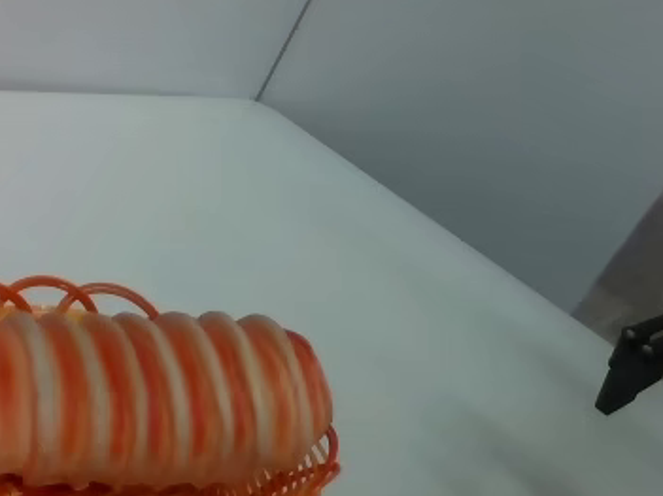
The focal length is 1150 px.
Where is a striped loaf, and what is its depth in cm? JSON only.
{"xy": [176, 398], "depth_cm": 36.6}
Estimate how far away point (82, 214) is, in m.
0.597
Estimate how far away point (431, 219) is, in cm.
100.2
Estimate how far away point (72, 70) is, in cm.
72.9
